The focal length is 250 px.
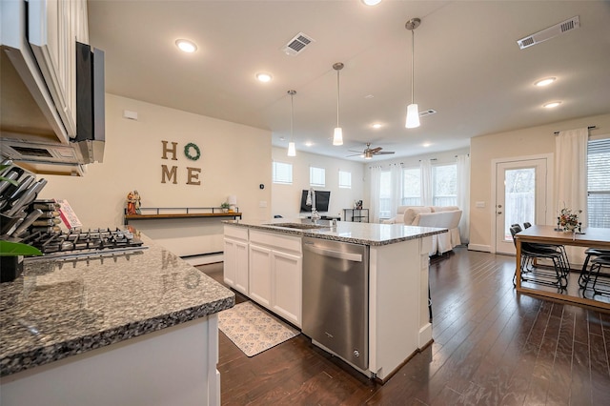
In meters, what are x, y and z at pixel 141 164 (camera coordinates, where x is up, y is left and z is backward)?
(0.60, 2.53, -3.82)

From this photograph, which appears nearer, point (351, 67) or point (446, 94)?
point (351, 67)

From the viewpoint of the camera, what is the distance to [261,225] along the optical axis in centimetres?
261

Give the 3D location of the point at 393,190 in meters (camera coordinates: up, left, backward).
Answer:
(0.43, -2.97, -8.34)

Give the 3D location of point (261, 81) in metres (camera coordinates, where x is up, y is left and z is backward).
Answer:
(1.55, 0.55, -3.15)

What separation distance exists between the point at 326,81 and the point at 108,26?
222cm

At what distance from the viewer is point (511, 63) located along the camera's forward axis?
2709 millimetres

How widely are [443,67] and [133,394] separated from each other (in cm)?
355

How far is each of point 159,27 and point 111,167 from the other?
7.58 ft

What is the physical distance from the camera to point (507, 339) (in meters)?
2.07

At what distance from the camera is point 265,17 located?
6.75 feet

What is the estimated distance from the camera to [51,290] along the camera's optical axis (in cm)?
69

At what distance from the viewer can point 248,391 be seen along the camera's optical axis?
152 cm

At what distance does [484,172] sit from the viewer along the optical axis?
18.5 ft

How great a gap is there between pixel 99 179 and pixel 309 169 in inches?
207

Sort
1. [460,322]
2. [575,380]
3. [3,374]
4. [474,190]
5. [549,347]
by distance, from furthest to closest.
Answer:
[474,190], [460,322], [549,347], [575,380], [3,374]

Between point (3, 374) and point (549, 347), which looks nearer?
point (3, 374)

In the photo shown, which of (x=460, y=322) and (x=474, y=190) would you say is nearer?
(x=460, y=322)

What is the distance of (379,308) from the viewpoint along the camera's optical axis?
1.56m

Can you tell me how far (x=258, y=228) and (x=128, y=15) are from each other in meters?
2.12

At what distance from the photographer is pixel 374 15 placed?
2025 millimetres

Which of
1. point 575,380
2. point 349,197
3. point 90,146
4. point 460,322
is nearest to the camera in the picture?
point 90,146

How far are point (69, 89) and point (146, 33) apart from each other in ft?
6.45
